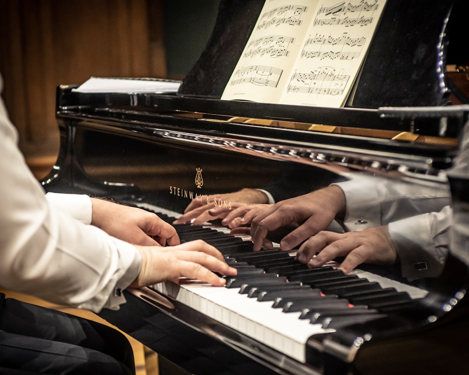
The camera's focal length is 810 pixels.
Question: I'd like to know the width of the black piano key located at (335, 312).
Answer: ~0.3 inches

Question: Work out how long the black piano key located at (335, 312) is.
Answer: ~3.5 inches

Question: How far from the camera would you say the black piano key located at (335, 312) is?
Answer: ~36.5 inches

